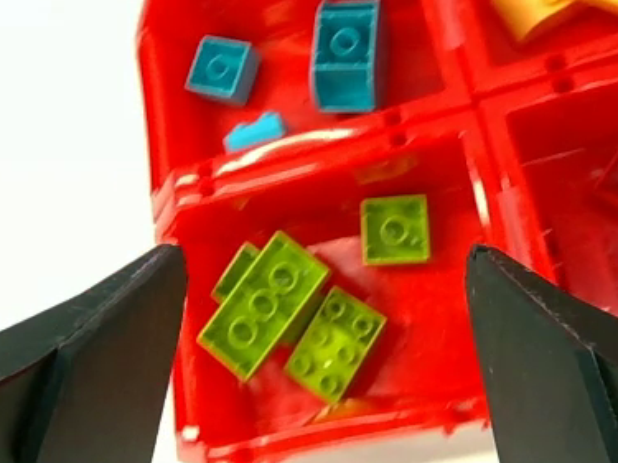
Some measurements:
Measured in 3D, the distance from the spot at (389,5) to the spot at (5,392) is 324 mm.
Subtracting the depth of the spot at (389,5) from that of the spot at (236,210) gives -46 mm.
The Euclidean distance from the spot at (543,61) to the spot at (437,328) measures 137 mm.
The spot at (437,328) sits 321 mm from the camera.
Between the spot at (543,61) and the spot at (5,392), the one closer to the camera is the spot at (5,392).
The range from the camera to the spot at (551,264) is 247 mm.
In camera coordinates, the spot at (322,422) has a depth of 262 mm.
